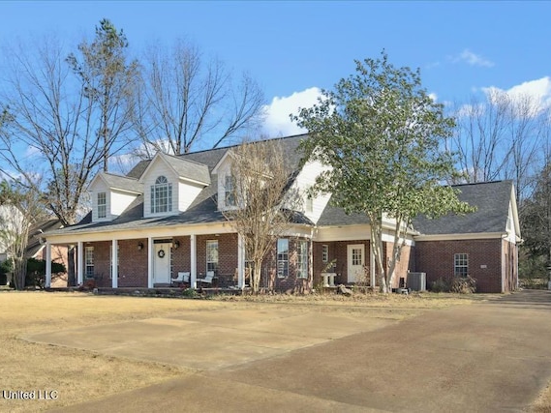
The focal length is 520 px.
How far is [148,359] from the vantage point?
26.4ft

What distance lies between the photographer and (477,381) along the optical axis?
663 centimetres

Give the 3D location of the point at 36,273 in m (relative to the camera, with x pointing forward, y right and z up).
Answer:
(34.82, -15.81, -4.42)

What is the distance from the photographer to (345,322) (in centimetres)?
1234

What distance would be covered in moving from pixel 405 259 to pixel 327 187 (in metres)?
7.39

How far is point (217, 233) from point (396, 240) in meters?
7.74

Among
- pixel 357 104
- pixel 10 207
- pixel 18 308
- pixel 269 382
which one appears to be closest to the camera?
pixel 269 382

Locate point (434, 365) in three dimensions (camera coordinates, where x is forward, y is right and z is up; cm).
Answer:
(760, 232, -232)

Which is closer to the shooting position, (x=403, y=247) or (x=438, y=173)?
(x=438, y=173)

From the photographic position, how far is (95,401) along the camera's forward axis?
5892 mm

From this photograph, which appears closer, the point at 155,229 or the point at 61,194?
the point at 155,229

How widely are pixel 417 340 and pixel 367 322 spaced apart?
274cm

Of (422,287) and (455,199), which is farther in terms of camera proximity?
(422,287)

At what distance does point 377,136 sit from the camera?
20284 mm

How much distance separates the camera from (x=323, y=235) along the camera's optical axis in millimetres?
25060

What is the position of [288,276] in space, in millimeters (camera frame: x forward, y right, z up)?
(23057, 557, -3076)

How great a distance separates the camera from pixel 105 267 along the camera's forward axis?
27.8m

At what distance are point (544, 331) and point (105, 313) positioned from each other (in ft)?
35.5

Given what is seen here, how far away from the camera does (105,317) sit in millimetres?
13336

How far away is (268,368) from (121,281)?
21.2 meters

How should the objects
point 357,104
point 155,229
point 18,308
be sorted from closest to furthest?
point 18,308 < point 357,104 < point 155,229

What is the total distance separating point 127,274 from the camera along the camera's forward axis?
26811 mm

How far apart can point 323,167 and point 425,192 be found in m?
6.28
